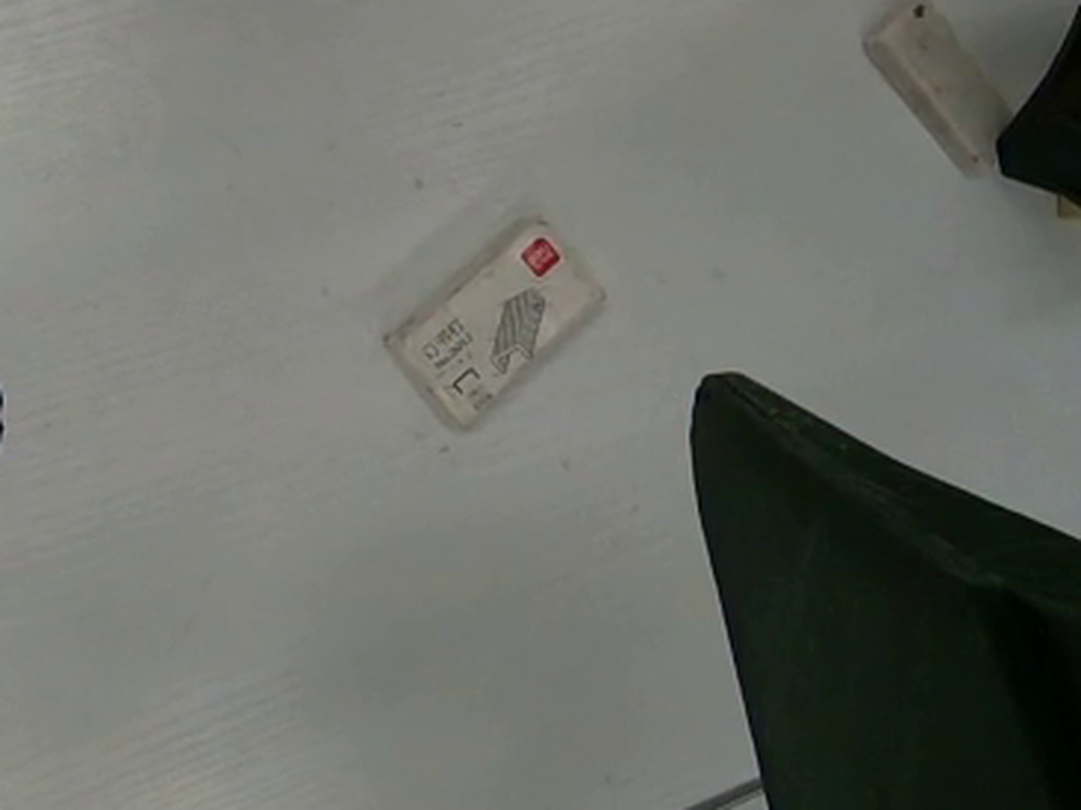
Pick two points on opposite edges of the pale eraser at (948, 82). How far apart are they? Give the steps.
Physical span ≈ 2.5 cm
Edge pixels: (911, 113), (977, 59)
Span in pixels = sqrt((977 - 911)^2 + (113 - 59)^2) = 85 px
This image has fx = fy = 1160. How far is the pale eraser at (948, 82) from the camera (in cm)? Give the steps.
Distance = focal length * physical span / span in pixels = 1160 * 2.5 / 85 = 34.1 cm
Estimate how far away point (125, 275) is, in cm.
30.0
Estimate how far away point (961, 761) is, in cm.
8.0
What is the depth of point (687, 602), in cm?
32.9
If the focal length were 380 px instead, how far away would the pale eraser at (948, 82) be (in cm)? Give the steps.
Distance = focal length * physical span / span in pixels = 380 * 2.5 / 85 = 11.2 cm
